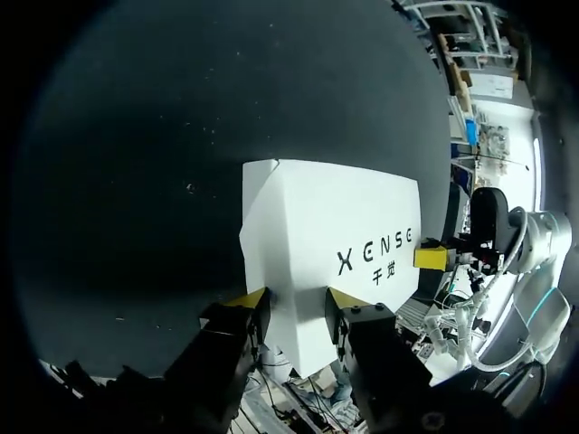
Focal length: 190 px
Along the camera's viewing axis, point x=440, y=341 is 1033mm out.
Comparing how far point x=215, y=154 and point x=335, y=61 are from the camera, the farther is point x=335, y=61.
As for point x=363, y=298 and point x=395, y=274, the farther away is point x=395, y=274.
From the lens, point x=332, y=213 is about 116mm away.
